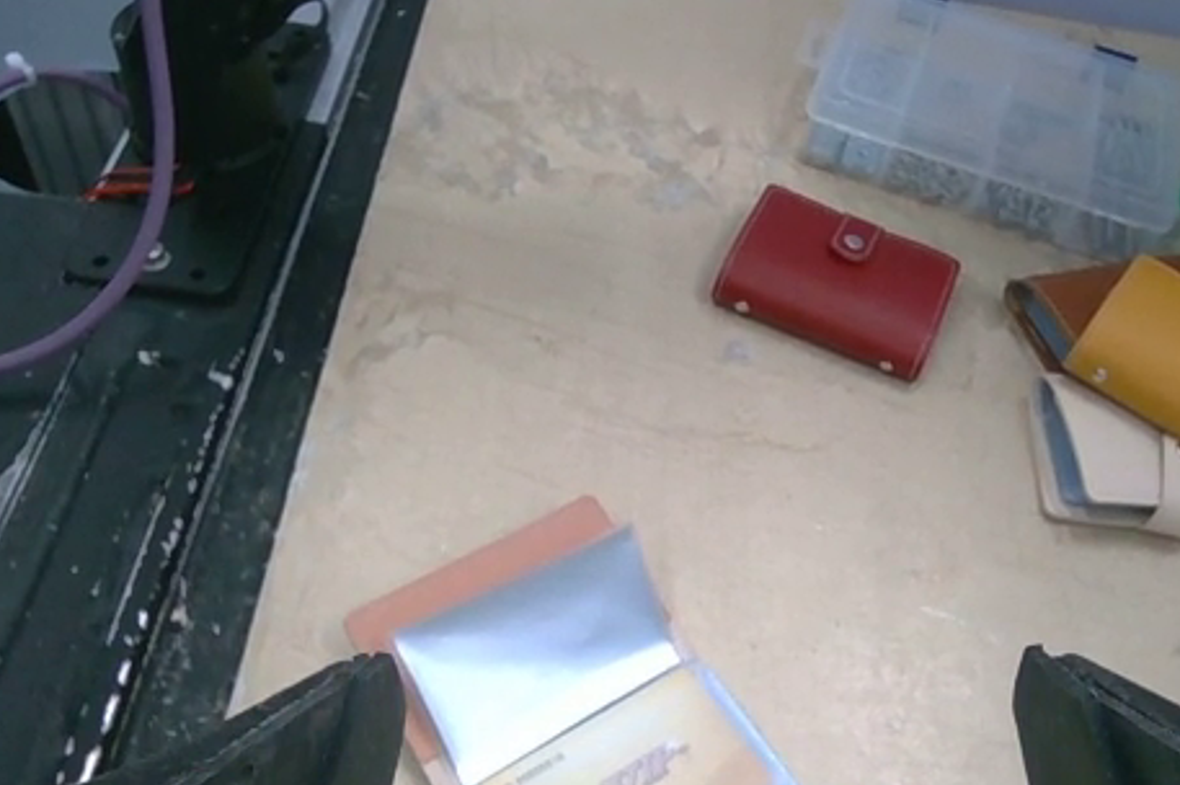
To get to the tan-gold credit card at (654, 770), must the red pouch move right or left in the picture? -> Left
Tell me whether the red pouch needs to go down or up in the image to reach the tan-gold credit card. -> Down
